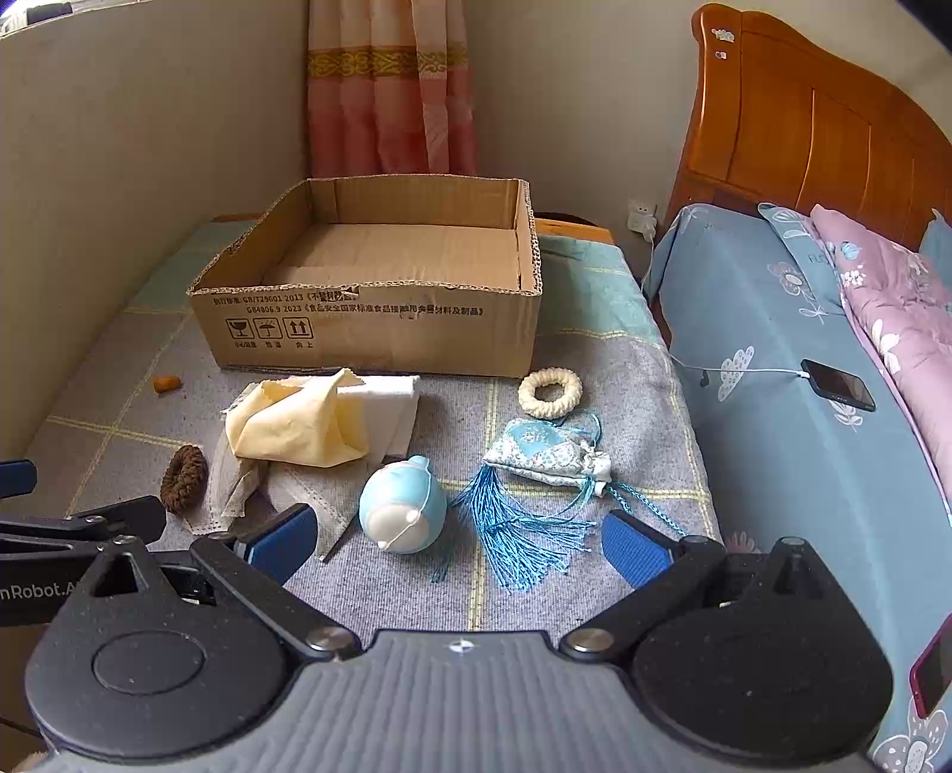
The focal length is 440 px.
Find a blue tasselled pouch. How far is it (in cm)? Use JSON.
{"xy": [548, 452], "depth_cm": 25.6}
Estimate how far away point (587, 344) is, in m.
0.355
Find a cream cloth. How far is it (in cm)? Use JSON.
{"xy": [316, 426], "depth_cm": 22.0}
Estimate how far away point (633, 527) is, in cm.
11.2
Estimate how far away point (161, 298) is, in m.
0.395
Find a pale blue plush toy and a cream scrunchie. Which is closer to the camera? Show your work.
Pale blue plush toy: pixel (402, 506), depth ≈ 20.7 cm
Cream scrunchie: pixel (551, 393), depth ≈ 32.1 cm
Compare the depths: 20.7 < 32.1
Answer: pale blue plush toy
